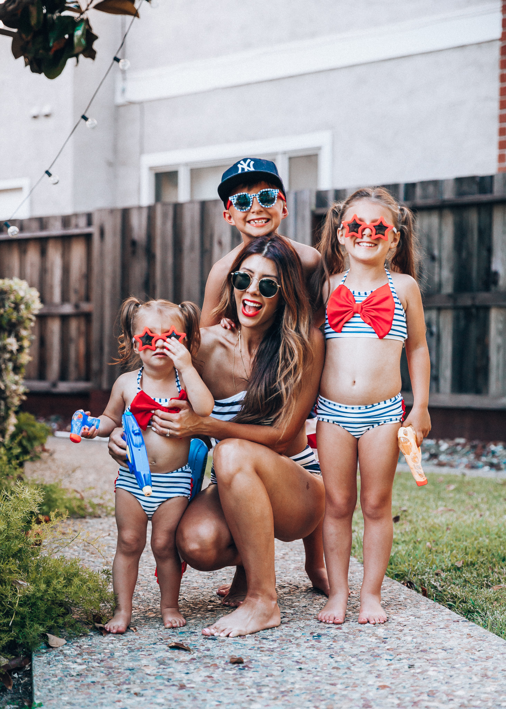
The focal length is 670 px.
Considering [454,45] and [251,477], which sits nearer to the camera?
[251,477]

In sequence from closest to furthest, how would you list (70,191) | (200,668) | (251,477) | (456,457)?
1. (200,668)
2. (251,477)
3. (456,457)
4. (70,191)

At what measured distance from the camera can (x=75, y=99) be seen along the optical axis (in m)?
9.05

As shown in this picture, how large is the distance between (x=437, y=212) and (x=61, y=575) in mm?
4947

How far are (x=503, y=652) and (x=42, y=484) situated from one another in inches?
103

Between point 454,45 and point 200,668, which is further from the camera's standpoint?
point 454,45

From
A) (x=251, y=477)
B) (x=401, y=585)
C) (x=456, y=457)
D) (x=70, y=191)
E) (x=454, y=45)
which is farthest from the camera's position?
(x=70, y=191)

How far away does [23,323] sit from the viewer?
537cm

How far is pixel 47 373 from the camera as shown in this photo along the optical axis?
816cm

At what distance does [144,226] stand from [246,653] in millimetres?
5739

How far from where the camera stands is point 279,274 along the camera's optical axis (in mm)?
2543

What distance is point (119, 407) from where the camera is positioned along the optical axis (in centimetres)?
248

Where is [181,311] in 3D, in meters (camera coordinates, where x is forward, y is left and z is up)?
(2.47, 0.27, 0.16)

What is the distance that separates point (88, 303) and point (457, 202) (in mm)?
4229

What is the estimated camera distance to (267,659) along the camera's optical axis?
2.08 metres

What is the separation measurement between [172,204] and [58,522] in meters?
5.01

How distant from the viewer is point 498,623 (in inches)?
98.6

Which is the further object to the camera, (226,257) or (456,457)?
(456,457)

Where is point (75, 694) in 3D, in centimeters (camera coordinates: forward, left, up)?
(181, 48, -92)

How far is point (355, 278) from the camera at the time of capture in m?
2.67

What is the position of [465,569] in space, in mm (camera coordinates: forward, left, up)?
(3158, -1001, -1012)

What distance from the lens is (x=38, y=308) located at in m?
5.53

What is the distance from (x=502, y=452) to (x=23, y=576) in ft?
15.2
